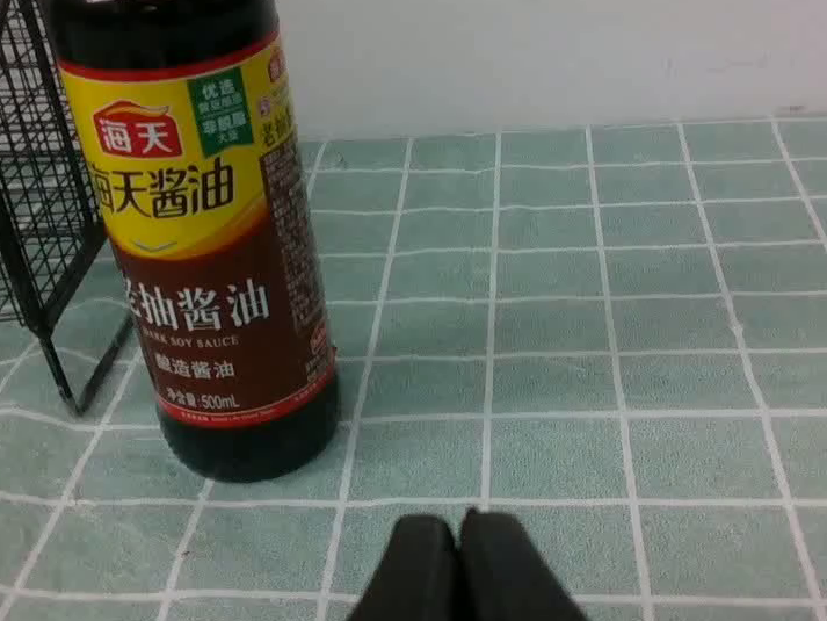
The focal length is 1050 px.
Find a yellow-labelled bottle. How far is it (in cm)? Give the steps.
Position in the image: (196, 183)
Edges: (96, 195), (300, 158)
Apparent span = sqrt((300 - 96)^2 + (195 - 158)^2) = 207 px
Actual span: about 5.6 cm
Distance = focal length * actual span / apparent span = 1050 * 5.6 / 207 = 28.4 cm
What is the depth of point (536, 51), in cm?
55.0
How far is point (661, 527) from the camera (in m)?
0.325
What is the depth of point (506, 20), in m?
0.542
